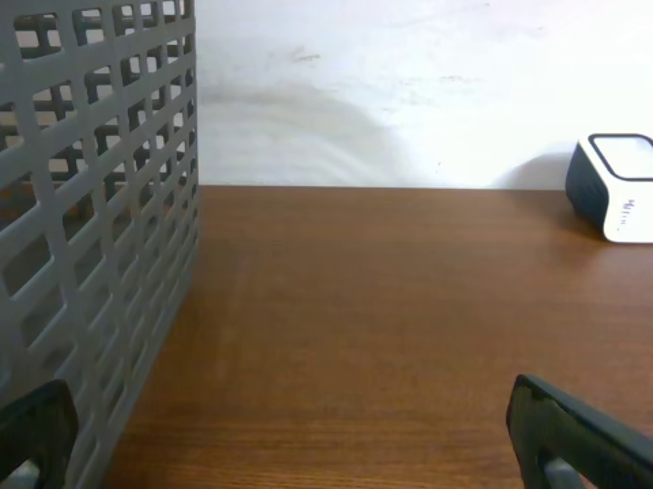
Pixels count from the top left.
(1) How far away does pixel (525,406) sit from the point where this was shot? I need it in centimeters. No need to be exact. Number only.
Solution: 9
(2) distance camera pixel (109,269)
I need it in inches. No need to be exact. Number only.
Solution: 8
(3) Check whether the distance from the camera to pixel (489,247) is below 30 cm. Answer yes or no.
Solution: no
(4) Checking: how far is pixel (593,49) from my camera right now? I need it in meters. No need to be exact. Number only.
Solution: 0.54
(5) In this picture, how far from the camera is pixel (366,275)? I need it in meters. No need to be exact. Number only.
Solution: 0.44
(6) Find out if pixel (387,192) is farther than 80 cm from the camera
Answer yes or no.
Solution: no
